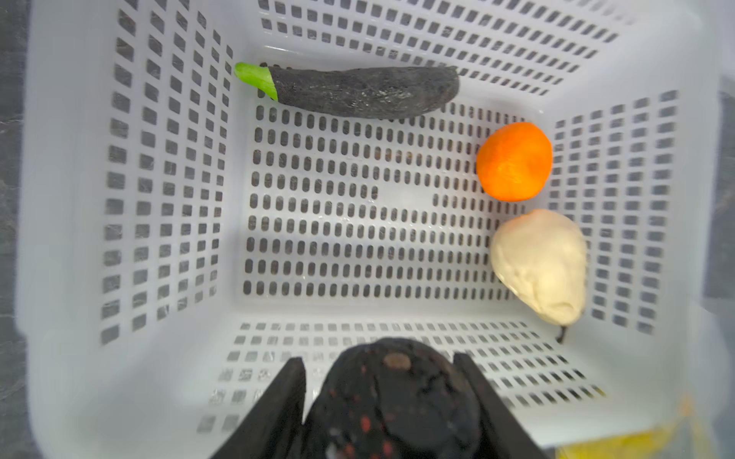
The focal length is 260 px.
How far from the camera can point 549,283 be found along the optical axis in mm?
189

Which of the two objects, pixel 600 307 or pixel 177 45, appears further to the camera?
pixel 600 307

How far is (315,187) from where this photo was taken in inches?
8.41

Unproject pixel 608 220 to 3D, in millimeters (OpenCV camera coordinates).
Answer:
(190, -4, 208)

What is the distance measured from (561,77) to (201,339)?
333 millimetres

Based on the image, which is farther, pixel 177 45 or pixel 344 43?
pixel 344 43

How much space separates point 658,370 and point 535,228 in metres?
0.118

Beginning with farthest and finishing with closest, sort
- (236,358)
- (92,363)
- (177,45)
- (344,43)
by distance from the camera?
(344,43)
(236,358)
(177,45)
(92,363)

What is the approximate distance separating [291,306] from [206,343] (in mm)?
62

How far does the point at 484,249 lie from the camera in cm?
24.8

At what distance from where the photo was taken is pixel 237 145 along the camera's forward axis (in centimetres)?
19.5

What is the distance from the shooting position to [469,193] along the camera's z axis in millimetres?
241

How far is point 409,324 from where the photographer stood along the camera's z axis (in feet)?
0.721

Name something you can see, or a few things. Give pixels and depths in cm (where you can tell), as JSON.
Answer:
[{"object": "white basket", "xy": [59, 198]}, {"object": "dark eggplant", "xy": [358, 91], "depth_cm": 18.5}]

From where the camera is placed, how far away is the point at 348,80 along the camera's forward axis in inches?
7.27

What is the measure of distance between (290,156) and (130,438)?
0.170 meters

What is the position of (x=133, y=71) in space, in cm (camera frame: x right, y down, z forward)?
(-10.8, -6.5, 11.6)

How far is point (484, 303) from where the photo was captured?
0.252 meters
